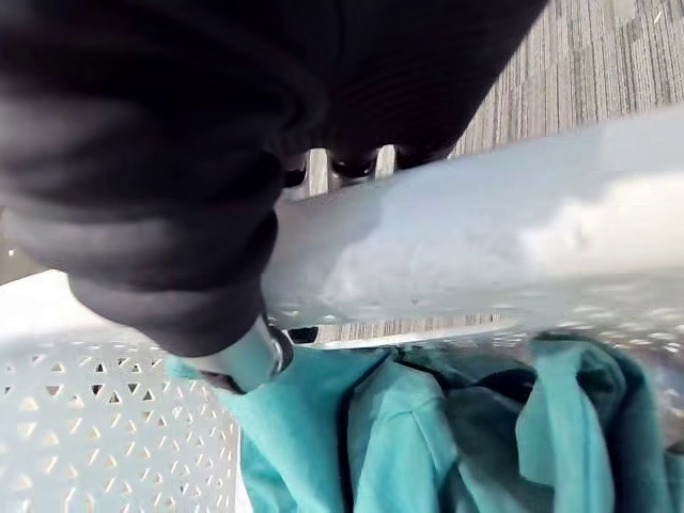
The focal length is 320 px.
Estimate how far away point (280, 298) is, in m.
0.09
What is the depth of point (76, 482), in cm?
16.7
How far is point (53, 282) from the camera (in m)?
0.12
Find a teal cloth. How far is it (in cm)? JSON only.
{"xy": [425, 408], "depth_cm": 14.1}
